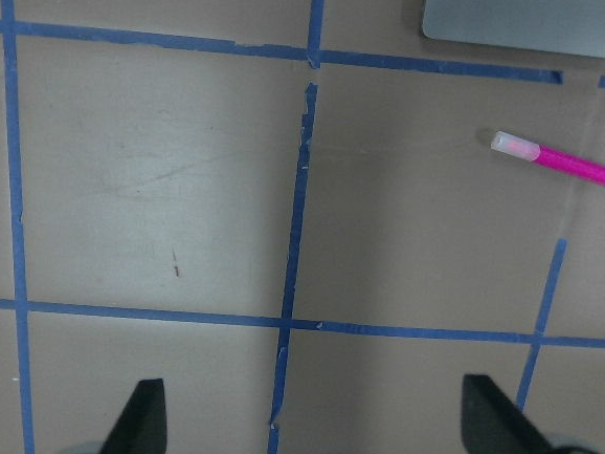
Prompt: Sideways distance, fingertips to the pen @ <546, 154> in centimeters?
Response: Maybe 21.6 cm right.

Prompt: In its own camera frame, must the tool tip rise or drop to point straight at the pen @ <546, 154>?
Response: Direction: up.

